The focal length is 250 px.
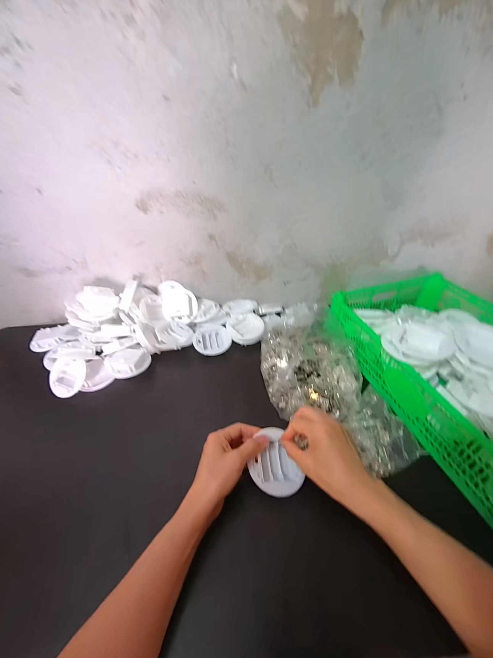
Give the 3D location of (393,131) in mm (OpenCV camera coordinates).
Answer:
(274, -365, 465)

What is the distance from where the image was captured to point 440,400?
0.36 metres

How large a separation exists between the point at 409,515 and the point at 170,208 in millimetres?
626

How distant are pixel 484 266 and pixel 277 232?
54.1cm

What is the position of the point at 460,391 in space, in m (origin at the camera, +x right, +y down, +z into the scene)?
(0.321, 0.093, 0.376)

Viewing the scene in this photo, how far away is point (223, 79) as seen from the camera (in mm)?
412

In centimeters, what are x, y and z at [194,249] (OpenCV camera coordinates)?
(-12.2, -18.6, 59.0)

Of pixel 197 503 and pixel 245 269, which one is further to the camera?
pixel 245 269

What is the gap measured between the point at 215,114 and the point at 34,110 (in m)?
0.31

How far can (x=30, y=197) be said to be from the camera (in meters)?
0.50

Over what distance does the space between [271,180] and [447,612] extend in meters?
0.65

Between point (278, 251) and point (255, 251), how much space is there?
0.185 feet

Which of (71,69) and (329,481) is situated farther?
(71,69)

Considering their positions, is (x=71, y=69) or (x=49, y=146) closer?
(x=71, y=69)

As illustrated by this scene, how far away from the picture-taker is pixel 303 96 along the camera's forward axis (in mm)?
426

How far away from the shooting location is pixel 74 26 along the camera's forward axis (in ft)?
1.21

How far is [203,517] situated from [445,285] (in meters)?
0.69

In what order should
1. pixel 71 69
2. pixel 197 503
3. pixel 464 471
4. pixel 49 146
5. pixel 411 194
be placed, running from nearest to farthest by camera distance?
pixel 197 503, pixel 464 471, pixel 71 69, pixel 49 146, pixel 411 194

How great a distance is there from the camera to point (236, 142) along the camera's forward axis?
46.5cm

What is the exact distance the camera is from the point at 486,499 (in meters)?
0.33

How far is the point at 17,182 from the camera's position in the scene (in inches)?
19.22

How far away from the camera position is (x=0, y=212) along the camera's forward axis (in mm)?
523

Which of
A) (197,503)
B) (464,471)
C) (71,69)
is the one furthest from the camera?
(71,69)
